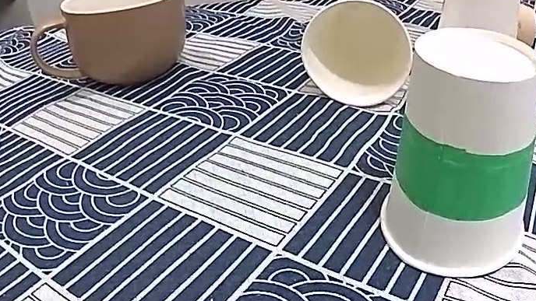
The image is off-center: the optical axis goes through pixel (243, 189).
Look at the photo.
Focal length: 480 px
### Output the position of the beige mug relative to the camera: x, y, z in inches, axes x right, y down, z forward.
(-3.5, -4.2, 12.9)

